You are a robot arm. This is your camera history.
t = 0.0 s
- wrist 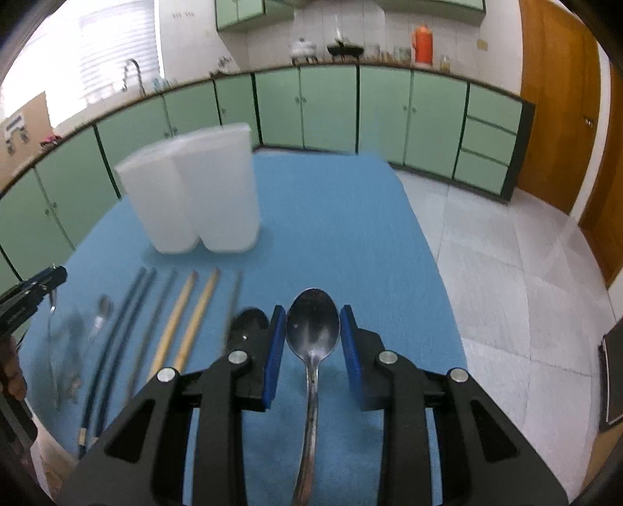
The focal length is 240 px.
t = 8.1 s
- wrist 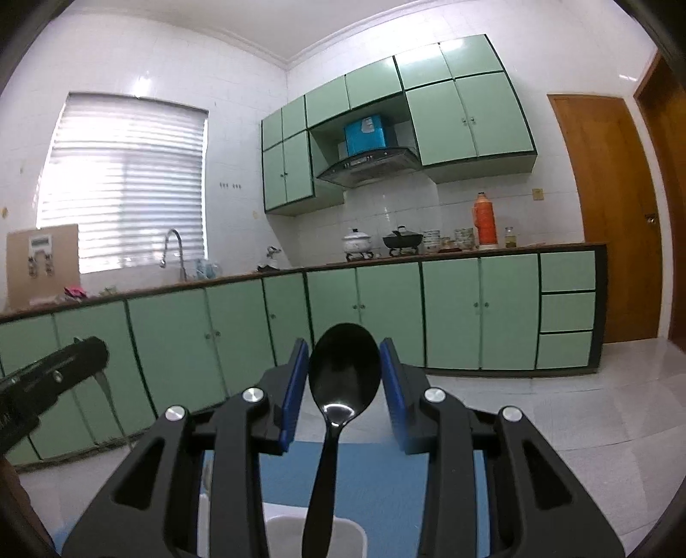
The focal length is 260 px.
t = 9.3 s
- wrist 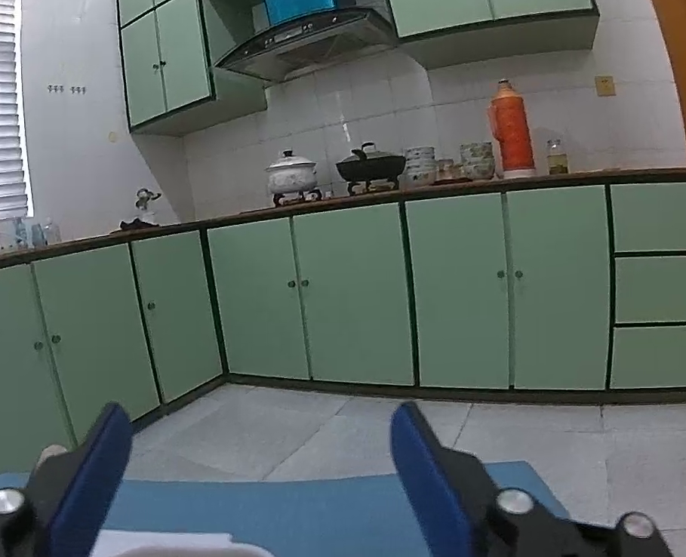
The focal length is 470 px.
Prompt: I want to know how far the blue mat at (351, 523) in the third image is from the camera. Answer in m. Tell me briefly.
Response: Approximately 0.335 m.

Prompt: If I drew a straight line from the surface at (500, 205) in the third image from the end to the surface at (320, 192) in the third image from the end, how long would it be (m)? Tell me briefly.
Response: Close to 1.602 m.

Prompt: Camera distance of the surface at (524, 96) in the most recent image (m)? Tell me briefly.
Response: About 1.820 m from the camera.

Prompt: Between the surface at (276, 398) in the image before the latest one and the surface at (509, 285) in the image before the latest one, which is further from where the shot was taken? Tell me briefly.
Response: That's the surface at (509, 285) in the image before the latest one.

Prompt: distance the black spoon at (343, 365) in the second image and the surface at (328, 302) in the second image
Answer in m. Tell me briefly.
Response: Roughly 1.870 m.

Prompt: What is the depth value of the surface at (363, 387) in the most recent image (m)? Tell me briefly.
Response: 1.837 m.

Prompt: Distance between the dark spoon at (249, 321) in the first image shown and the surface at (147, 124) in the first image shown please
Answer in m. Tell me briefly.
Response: About 1.536 m.

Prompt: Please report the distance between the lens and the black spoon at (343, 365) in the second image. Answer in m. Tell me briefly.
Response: 0.115 m, roughly.

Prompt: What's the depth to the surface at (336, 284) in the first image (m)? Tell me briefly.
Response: Around 0.213 m.

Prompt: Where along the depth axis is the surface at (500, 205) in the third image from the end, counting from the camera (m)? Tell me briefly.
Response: Maybe 1.260 m.

